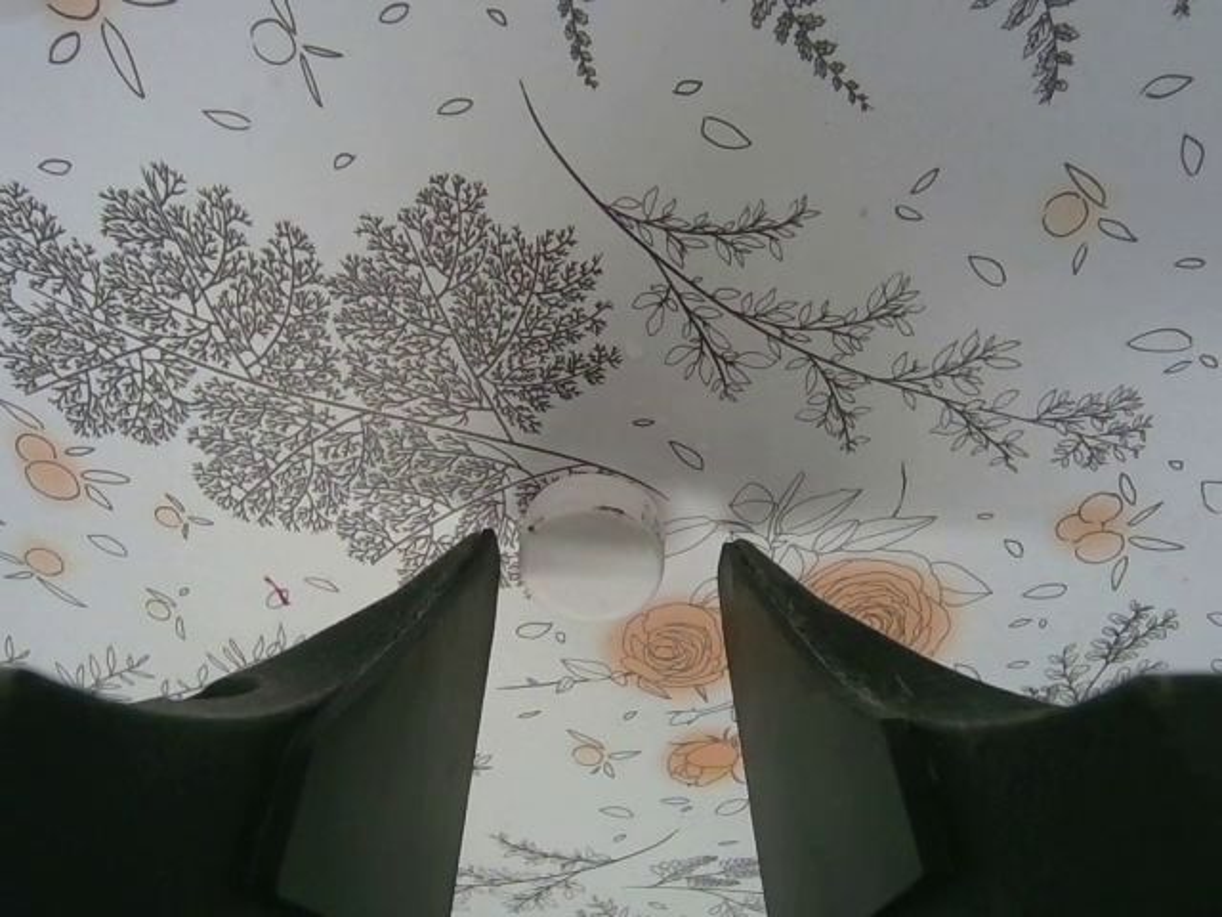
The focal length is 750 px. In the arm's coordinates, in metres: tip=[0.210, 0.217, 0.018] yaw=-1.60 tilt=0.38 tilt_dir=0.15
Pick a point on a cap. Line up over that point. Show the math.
Cap: pixel (592, 545)
Spot straight below the gripper: (605, 552)
Offset right in the picture ≈ -0.001 m
Offset up in the picture ≈ 0.008 m
Picture right, in the arm's axes = (cos(yaw), sin(yaw)) = (cos(-1.60), sin(-1.60)) = (-0.029, -1.000)
Picture up, in the arm's axes = (-sin(yaw), cos(yaw)) = (1.000, -0.029)
Move = offset right · picture right + offset up · picture up = -0.001 · (-0.029, -1.000) + 0.008 · (1.000, -0.029) = (0.008, 0.001) m
New position = tip + move = (0.210, 0.217) + (0.008, 0.001) = (0.218, 0.218) m
Length of the move = √(0.008² + 0.001²) = 0.008 m
Lined up to begin with (within 0.02 m)? 0.008 < 0.02, so yes
